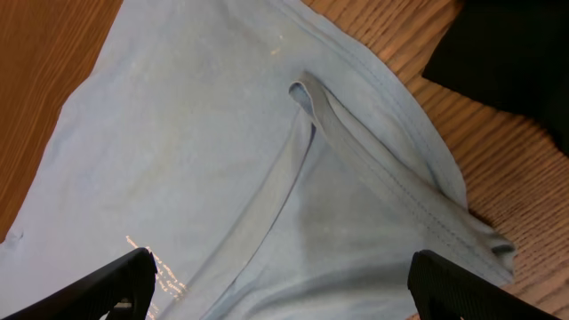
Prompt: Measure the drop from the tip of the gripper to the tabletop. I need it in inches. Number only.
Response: 4.6

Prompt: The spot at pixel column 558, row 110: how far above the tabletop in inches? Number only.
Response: 0.7

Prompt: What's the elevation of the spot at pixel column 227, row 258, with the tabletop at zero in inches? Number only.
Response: 0.0

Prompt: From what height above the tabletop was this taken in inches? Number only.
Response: 7.9

